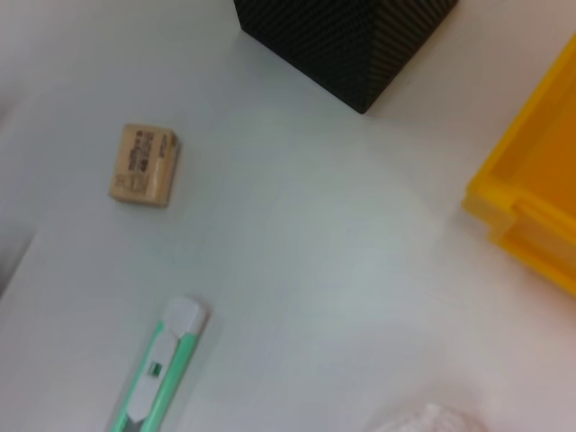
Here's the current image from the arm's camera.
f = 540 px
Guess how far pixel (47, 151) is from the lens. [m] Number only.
0.243
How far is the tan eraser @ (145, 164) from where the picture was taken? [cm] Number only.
22.5
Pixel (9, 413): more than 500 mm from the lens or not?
No
